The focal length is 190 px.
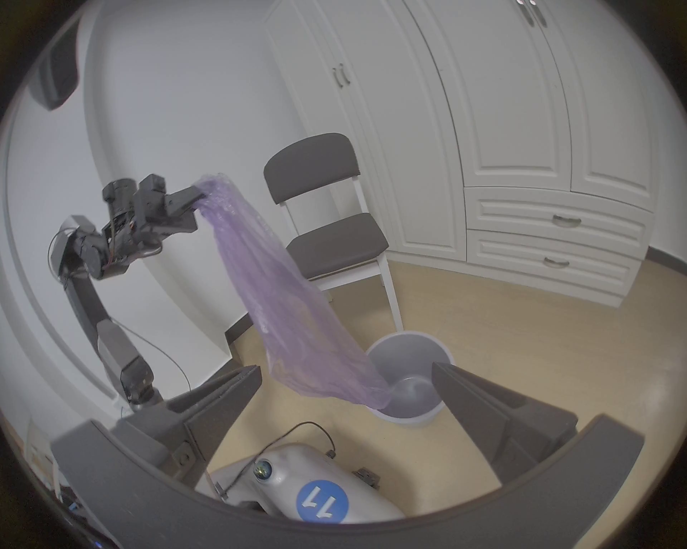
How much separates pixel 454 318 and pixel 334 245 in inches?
22.37

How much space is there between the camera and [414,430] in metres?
0.43

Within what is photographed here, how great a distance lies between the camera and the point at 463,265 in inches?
32.65

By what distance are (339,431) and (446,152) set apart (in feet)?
3.47

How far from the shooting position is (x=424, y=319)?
743 mm

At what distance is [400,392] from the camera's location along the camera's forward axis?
1.789ft

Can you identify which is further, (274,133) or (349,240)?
(274,133)

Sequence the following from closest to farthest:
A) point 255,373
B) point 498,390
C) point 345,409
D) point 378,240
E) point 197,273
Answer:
point 498,390, point 255,373, point 378,240, point 345,409, point 197,273

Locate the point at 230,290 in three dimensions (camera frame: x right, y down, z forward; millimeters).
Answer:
(-692, 92, 1016)

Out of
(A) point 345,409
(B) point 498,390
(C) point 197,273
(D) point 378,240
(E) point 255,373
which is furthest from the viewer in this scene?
(C) point 197,273

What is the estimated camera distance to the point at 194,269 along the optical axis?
0.86 metres

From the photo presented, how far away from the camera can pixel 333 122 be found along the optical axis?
78.0 centimetres

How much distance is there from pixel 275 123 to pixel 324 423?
1505mm

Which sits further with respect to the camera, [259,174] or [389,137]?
[259,174]

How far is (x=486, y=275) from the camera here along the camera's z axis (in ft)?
2.50

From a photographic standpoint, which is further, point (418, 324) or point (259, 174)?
point (259, 174)

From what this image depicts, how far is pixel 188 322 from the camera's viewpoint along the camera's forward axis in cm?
66.3

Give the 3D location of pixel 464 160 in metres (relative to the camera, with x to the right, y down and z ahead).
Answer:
(0.440, -0.421, 0.538)

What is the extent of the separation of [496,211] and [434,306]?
1.545 ft

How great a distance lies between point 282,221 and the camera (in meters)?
1.13

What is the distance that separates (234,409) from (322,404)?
67.9cm

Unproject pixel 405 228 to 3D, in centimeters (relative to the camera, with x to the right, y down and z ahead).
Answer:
(32.4, -24.6, 94.2)

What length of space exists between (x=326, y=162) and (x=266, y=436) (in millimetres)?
1092
